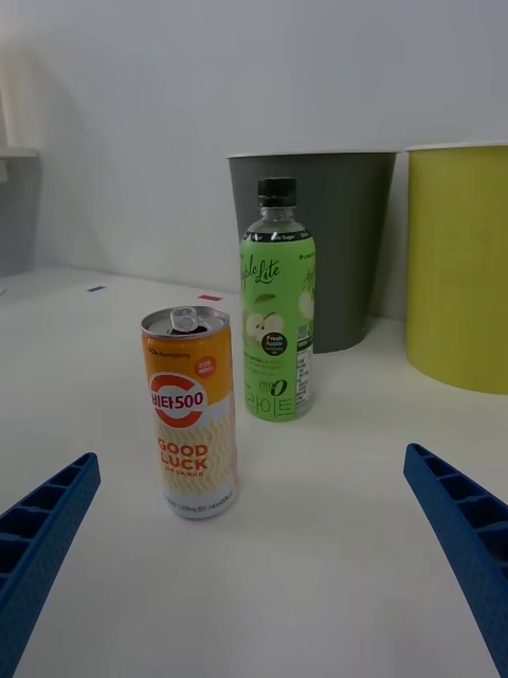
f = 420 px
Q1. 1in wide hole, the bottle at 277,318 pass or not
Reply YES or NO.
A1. NO

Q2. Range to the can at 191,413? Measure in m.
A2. Estimated at 0.24m.

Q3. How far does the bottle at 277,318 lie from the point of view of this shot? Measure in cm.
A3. Approximately 34cm.

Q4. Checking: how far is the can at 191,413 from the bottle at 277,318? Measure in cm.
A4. The distance is about 13cm.

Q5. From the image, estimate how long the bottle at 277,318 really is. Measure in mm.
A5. Around 204mm long.

